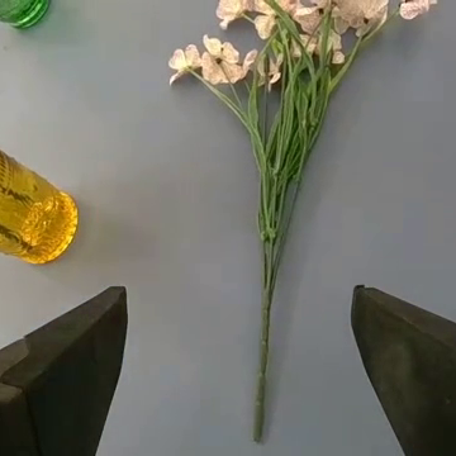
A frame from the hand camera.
Suppose the white flower sprig at (303, 62) and the pale blossom at (184, 62) switched positions. On which side of the pale blossom at (184, 62) would the white flower sprig at (303, 62) then be, left or right? -> left
To move the white flower sprig at (303, 62) toward the frame edge it is already nearest, should the wrist yaw right or left? -> left
